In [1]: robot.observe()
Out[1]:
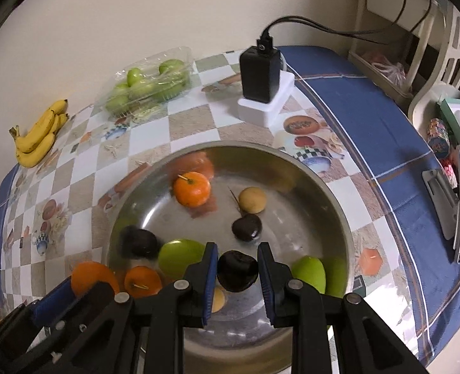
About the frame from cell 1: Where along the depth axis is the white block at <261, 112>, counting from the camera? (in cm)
23.3

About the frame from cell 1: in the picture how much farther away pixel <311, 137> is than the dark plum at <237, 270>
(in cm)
12.2

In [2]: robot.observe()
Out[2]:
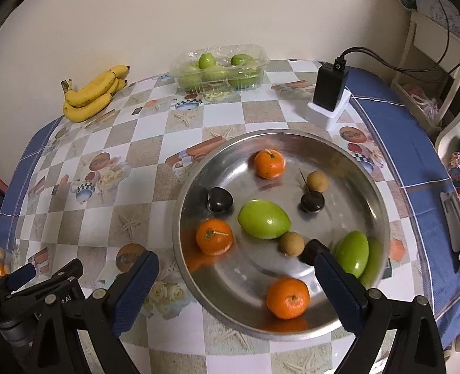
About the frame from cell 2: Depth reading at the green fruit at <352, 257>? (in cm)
15.5

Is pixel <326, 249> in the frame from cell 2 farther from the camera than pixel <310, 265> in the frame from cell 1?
Yes

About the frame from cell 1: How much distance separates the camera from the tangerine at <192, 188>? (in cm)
18.9

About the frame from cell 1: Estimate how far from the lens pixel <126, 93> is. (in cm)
26.6

